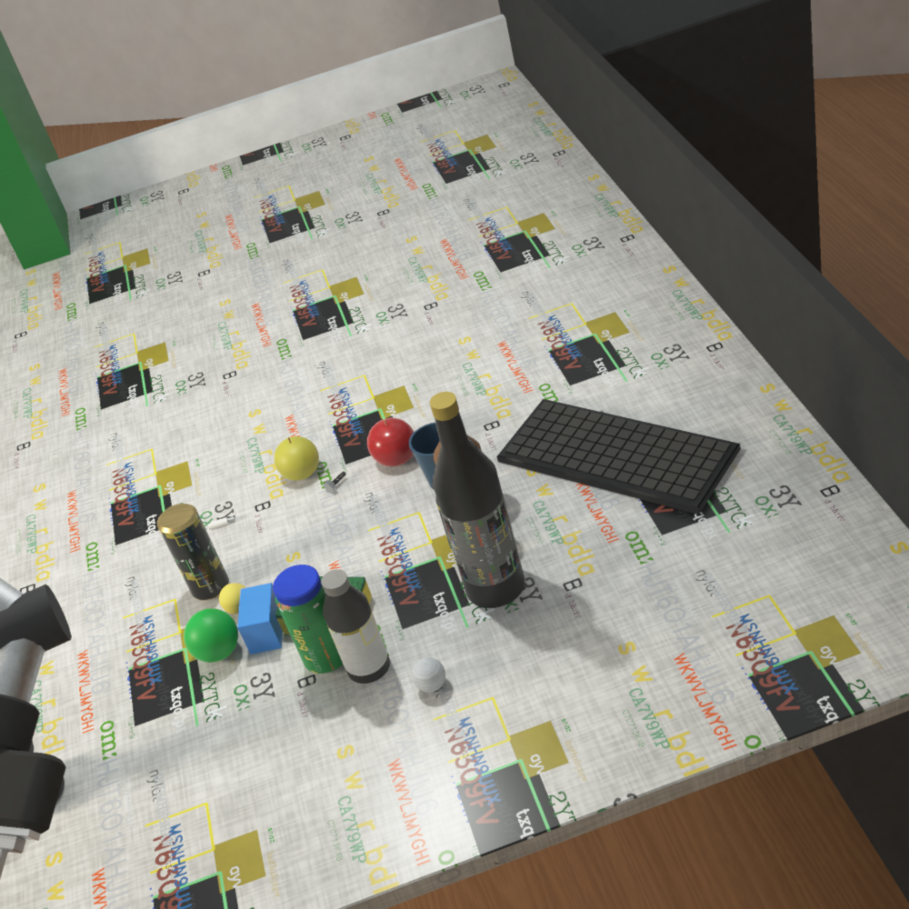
What's the z-distance of point (400,257) from the camera?
A) 1.2 m
B) 2.3 m
Answer: B)
Length of the straight line joining the keyboard @ (621,454) and the ball @ (231,597)?
A) 0.3 m
B) 0.9 m
C) 0.5 m
Answer: C)
If you measured straight from the bottle @ (474,512) to point (400,257) with a ruler, what would you get?
A) 0.3 m
B) 0.2 m
C) 0.9 m
D) 0.5 m
Answer: C)
Which sits closer to the camera, point (827,46) or the keyboard @ (621,454), in this frame?
A) the keyboard @ (621,454)
B) point (827,46)
Answer: A)
is point (427,815) nearer to camera compared to the ball @ (231,597)
A) Yes
B) No
Answer: A)
